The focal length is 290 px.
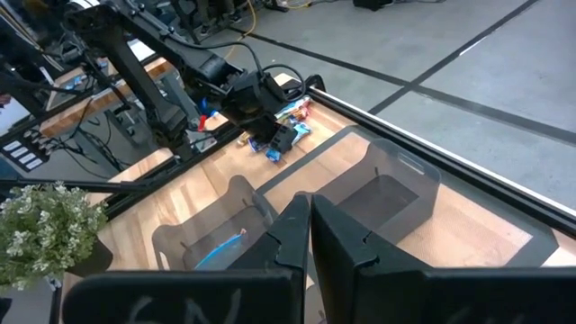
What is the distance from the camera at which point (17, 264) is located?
47.5 centimetres

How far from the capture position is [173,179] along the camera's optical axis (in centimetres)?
75.6

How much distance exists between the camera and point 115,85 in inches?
58.27

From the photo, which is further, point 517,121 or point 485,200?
point 517,121

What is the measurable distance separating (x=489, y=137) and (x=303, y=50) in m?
2.132

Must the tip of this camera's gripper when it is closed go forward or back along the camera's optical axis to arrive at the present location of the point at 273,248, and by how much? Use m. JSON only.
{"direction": "back", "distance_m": 0.043}

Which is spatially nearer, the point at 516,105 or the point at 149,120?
the point at 149,120

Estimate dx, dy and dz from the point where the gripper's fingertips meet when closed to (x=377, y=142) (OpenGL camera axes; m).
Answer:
(0.147, 0.048, -0.401)

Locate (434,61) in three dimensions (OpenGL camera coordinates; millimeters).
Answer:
(1141, 758, -2258)

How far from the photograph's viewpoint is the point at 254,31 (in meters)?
4.248

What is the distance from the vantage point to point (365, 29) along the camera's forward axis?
3073mm

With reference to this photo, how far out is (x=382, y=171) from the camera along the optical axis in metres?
0.533

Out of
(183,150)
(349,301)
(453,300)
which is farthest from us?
(183,150)

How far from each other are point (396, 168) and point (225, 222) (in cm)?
34.1

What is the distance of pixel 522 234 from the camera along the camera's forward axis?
1.306 ft

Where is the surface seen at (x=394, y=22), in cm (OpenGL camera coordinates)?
(109.8, 139.9, -297.1)

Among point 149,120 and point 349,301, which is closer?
point 349,301

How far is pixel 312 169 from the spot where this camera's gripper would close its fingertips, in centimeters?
51.3

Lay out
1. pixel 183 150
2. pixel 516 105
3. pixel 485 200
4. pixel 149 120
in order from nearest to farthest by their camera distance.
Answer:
pixel 485 200 → pixel 149 120 → pixel 183 150 → pixel 516 105

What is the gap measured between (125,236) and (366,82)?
2122 millimetres

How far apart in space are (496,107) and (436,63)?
675 millimetres

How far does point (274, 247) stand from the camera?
0.067 m

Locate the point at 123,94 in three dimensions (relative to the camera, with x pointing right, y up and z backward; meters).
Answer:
(-0.832, 0.335, -1.492)

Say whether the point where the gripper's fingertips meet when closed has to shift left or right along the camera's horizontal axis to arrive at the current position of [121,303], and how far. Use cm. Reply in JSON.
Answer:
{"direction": "left", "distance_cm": 3.0}

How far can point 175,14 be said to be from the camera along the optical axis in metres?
4.691

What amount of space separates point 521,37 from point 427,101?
950mm

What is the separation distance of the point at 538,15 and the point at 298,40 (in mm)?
2175
